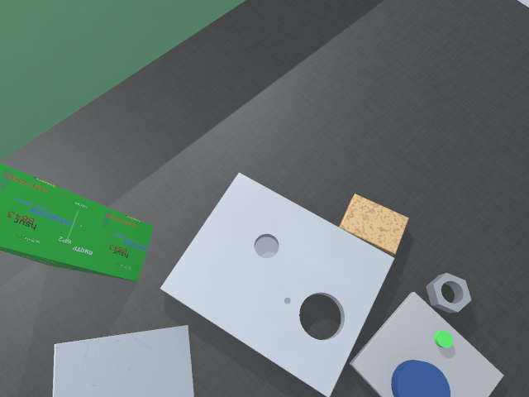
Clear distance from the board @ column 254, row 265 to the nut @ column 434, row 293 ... 1.6 inches
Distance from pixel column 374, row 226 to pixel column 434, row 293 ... 3.3 inches
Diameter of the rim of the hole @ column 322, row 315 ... 1.7 inches
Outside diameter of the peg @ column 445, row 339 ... 0.6 inches
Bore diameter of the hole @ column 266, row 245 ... 1.0 inches
